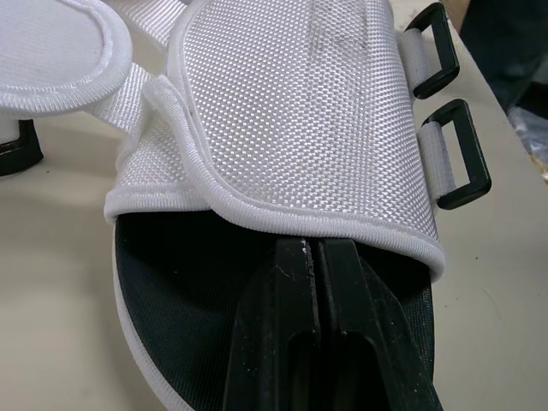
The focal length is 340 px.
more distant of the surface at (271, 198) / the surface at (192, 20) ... the surface at (192, 20)
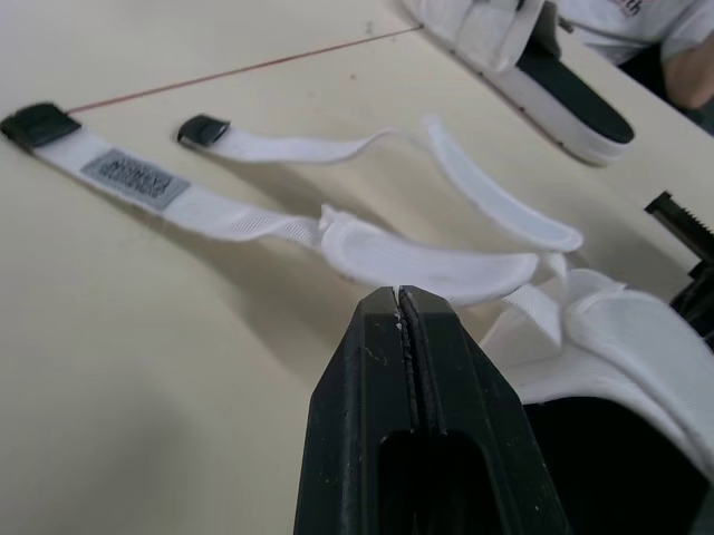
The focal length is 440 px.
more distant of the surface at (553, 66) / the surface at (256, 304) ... the surface at (553, 66)
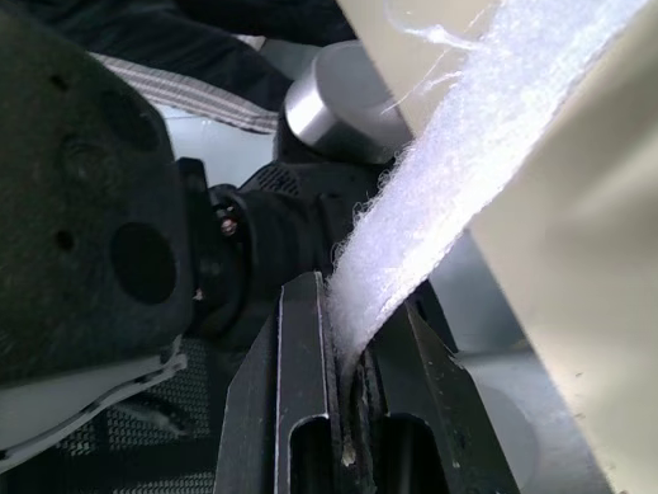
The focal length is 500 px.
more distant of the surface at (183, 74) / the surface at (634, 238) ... the surface at (183, 74)
